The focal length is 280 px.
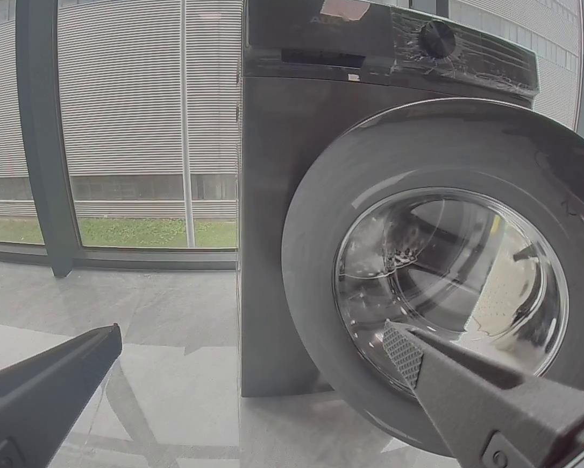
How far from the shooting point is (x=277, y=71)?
0.328 metres

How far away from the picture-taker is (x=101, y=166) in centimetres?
90.9

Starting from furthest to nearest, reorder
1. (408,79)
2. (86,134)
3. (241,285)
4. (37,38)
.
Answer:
(86,134)
(37,38)
(241,285)
(408,79)

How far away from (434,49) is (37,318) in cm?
128.5

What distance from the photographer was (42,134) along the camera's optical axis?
0.700m

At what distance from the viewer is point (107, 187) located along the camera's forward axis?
955mm

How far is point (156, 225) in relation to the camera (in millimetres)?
1074

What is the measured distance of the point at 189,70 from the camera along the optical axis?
82.7 cm

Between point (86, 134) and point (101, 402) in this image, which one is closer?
point (101, 402)

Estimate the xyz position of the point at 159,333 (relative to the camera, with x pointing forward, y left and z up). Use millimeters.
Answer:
(801, 402, -323)

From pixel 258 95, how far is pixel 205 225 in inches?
33.63

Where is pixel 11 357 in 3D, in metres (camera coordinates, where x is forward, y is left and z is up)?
(0.554, 0.802, -0.417)

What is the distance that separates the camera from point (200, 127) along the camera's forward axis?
3.060ft

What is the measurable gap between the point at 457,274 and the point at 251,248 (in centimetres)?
45.4

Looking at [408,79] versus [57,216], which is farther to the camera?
[57,216]

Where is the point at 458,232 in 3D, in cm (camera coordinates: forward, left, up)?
(53.7, -34.0, -0.7)

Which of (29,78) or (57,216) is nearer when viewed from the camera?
(29,78)

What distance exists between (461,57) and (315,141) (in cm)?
28.6

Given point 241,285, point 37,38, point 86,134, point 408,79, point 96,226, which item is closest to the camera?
point 408,79

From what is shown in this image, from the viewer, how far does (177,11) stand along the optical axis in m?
0.717

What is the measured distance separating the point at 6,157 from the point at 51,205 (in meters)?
0.378

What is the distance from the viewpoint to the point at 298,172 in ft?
1.319

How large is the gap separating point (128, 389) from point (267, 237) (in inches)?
22.71
